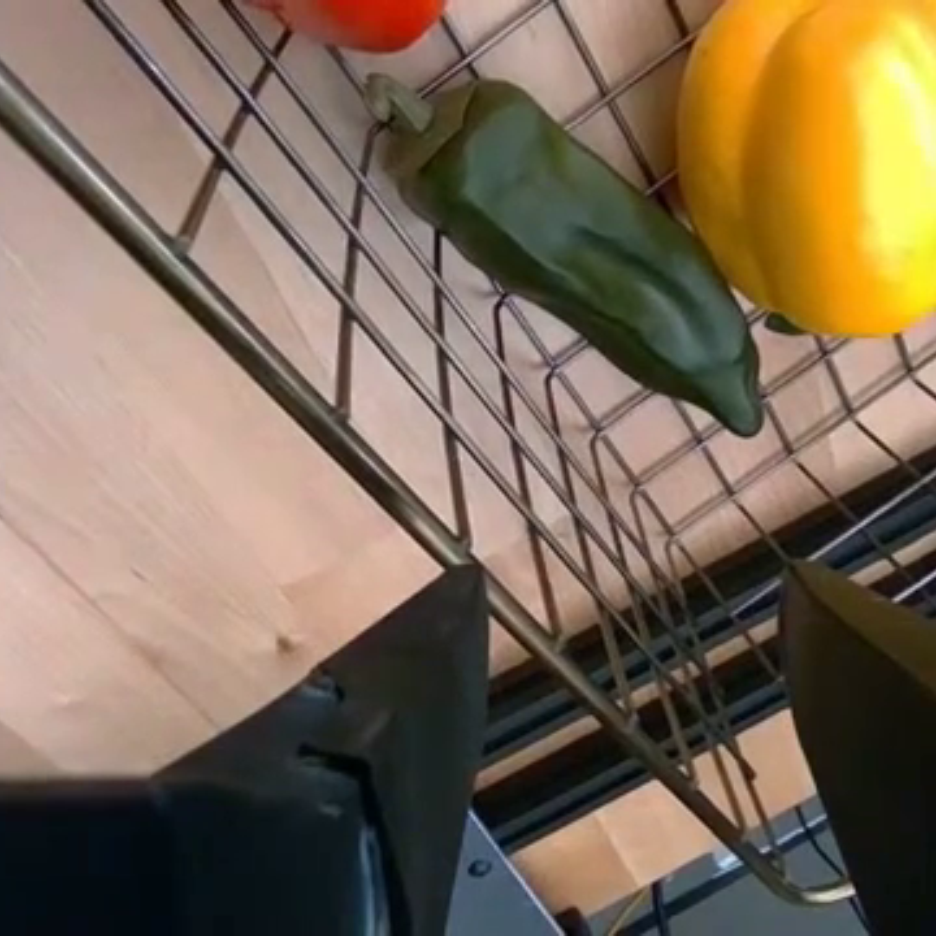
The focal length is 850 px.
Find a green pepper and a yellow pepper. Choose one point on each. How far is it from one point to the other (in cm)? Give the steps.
Green pepper: at (586, 248), depth: about 20.1 cm
Yellow pepper: at (856, 157), depth: about 17.6 cm
Offset in the image plane: about 5.7 cm
Depth offset = 20.1 - 17.6 = 2.5 cm
Total distance = sqrt(offset in the image plane^2 + depth offset^2) = sqrt(5.7^2 + 2.5^2) = 6.2 cm
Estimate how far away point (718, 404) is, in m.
0.215
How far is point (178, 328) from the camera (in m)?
0.217
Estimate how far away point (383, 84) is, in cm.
19.7
